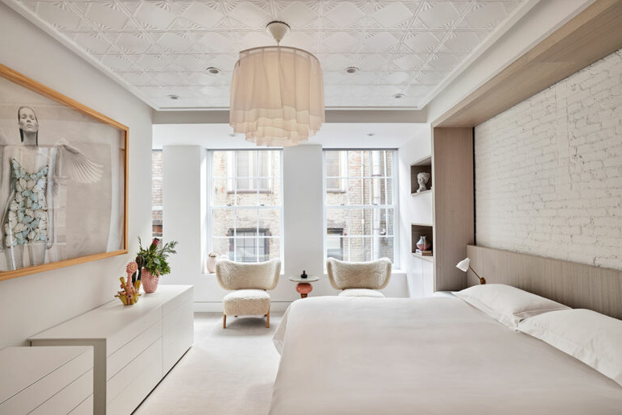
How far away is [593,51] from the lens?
2.01 m

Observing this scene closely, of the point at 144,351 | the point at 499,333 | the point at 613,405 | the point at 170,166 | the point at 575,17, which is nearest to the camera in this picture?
the point at 613,405

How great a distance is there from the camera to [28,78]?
2.10 metres

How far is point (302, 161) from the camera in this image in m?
5.30

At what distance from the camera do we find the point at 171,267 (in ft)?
17.3

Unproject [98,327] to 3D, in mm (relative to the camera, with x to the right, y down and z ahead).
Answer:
(-1430, 807, 2360)

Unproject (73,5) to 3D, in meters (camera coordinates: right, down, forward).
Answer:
(-1.38, -1.18, 2.02)

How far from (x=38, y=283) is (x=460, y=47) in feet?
11.0

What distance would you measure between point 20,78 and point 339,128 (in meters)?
3.14

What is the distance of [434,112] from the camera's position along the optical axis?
12.7ft

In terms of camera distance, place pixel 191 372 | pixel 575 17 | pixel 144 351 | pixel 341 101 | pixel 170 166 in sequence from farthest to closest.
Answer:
pixel 170 166 > pixel 341 101 > pixel 191 372 > pixel 144 351 > pixel 575 17

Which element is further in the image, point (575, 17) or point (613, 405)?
point (575, 17)

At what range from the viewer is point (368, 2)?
6.61 ft

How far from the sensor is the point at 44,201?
224cm

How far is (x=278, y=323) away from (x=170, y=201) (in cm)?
242

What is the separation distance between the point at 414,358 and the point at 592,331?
0.87 meters

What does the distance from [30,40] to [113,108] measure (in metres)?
1.00

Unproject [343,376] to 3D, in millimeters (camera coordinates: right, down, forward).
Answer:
(155, 791, 1632)

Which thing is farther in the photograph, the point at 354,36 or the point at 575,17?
the point at 354,36

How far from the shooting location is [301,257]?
17.3ft

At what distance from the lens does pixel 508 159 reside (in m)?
3.12

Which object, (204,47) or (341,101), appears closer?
(204,47)

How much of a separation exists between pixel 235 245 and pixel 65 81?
348 centimetres
